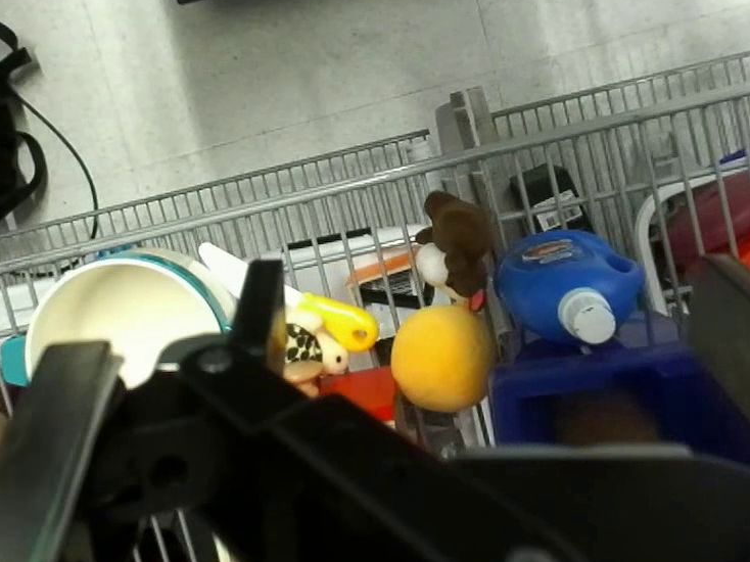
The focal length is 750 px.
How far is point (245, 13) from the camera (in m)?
1.19
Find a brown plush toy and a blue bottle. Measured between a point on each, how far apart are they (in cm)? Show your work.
Brown plush toy: pixel (456, 239), depth ≈ 45.2 cm
Blue bottle: pixel (569, 285), depth ≈ 39.0 cm
Offset in the image plane ≈ 5.5 cm
Depth offset = 45.2 − 39.0 = 6.2 cm
Total distance = √(offset in the image plane² + depth offset²) = √(5.5² + 6.2²) = 8.3 cm
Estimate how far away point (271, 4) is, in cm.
118.6
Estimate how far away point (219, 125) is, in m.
1.21
